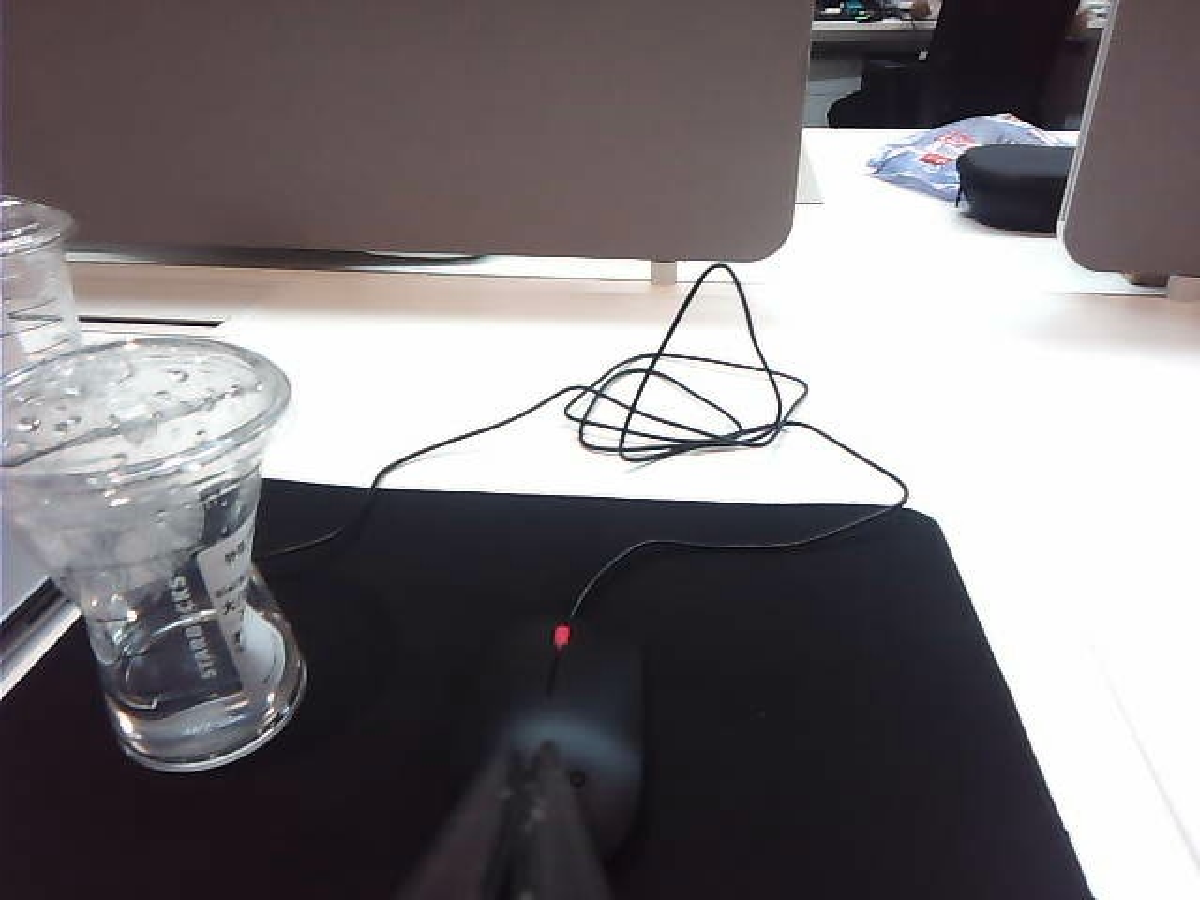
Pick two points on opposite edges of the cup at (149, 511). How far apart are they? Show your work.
Physical size ≈ 13.8 cm
Edges: (140, 340), (163, 769)
Apparent size = √((163 - 140)² + (769 - 340)²) = 430 px
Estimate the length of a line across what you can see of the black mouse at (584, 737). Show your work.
Physical size ≈ 4.8 cm
Edges: (482, 737), (640, 737)
Apparent size = 640 - 482 = 158 px
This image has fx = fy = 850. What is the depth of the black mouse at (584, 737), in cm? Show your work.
Depth = focal length × physical size / apparent size = 850 × 4.8 / 158 = 25.8 cm
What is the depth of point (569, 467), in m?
0.45
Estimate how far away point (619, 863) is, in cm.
25.0
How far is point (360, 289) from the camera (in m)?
0.70
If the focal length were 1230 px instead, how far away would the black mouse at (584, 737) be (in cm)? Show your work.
Depth = focal length × physical size / apparent size = 1230 × 4.8 / 158 = 37.4 cm
